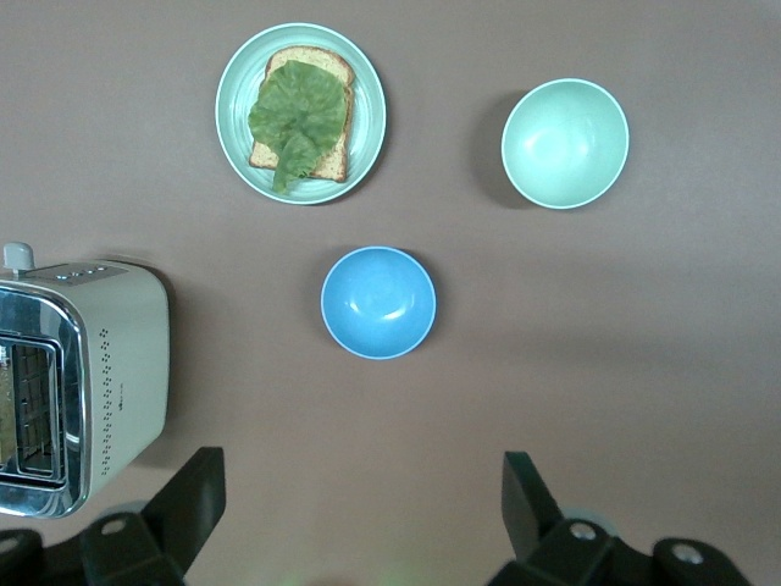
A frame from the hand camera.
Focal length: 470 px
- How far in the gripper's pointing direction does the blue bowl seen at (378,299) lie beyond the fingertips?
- Roughly 430 mm
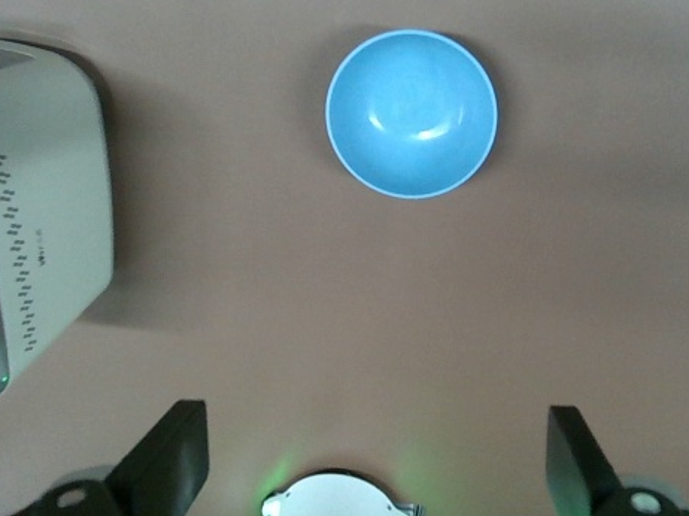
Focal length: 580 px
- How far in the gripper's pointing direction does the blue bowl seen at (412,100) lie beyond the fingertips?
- Roughly 334 mm
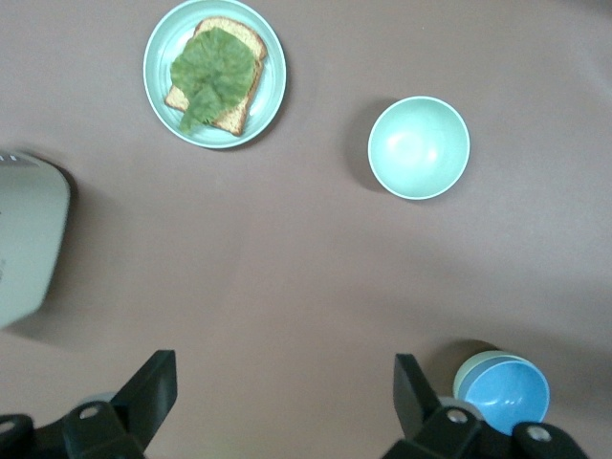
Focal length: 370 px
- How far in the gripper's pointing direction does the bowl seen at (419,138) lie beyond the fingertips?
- Roughly 382 mm
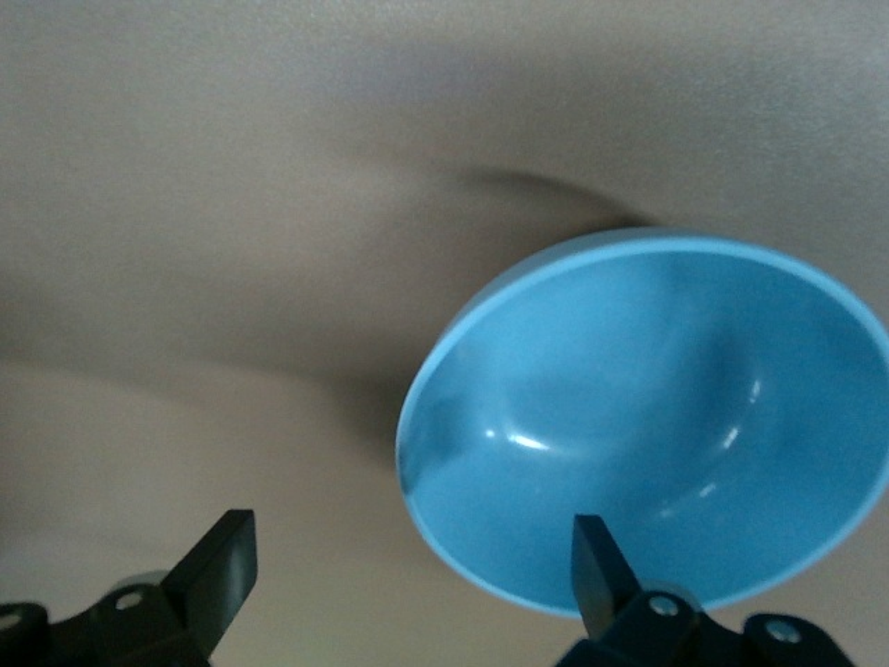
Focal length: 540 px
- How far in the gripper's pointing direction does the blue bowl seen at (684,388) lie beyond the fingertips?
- Roughly 29 mm
